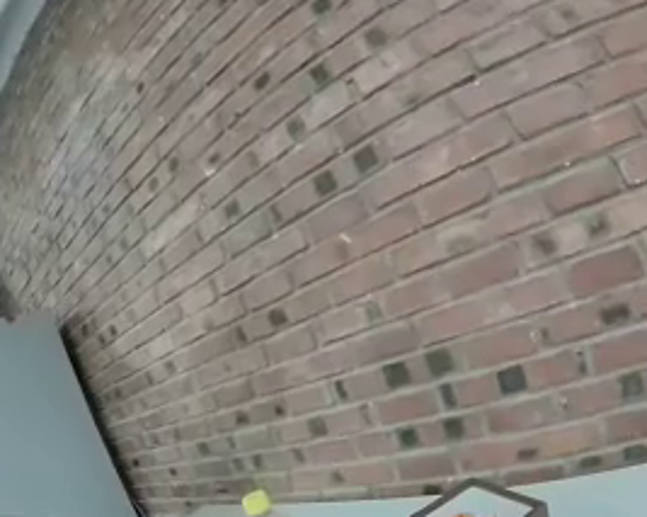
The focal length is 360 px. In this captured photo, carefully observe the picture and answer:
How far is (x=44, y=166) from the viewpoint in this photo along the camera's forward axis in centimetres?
106.7

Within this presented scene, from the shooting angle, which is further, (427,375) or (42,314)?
(42,314)

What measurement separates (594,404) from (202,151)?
2.762 ft

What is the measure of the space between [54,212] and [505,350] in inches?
51.21

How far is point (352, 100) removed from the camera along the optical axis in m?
0.64

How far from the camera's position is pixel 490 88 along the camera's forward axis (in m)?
0.55

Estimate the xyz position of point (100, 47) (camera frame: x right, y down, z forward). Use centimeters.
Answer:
(-57.8, -63.3, 90.8)

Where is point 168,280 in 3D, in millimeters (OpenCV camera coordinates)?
(-365, 39, 831)

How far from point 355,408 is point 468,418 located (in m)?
0.20

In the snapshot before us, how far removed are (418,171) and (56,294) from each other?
1188 mm

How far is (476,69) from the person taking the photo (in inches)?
21.86

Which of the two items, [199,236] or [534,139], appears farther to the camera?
[199,236]

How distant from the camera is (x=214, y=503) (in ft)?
2.65

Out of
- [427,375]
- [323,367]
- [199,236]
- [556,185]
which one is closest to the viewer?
[556,185]

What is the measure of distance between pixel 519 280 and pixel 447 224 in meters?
0.14

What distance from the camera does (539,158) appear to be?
0.52 metres

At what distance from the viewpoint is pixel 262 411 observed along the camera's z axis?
73.0cm

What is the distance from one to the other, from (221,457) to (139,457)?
388 mm

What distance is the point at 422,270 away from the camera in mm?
598

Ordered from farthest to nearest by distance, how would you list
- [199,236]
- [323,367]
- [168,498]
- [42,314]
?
1. [42,314]
2. [168,498]
3. [199,236]
4. [323,367]

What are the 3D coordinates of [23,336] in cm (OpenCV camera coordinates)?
(-91.8, 18.4, 88.6)

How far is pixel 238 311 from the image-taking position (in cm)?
74.8
